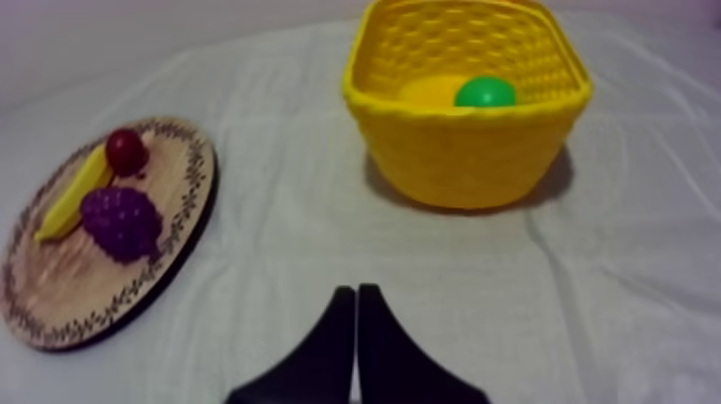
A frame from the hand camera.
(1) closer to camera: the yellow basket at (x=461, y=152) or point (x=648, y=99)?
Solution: the yellow basket at (x=461, y=152)
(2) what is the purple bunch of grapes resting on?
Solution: it's on the round wooden board with the patterned rim.
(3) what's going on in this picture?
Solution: a dark gripper is over a table with a pale cloth, where there's a yellow basket holding something green and a round wooden board with toy-looking fruit on it.
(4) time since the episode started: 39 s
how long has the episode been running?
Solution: 39 seconds
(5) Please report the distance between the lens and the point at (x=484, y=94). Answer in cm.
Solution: 35.2 cm
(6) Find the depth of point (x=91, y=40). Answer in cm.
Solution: 58.6 cm
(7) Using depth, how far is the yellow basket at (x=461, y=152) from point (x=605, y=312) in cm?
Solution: 15.4 cm
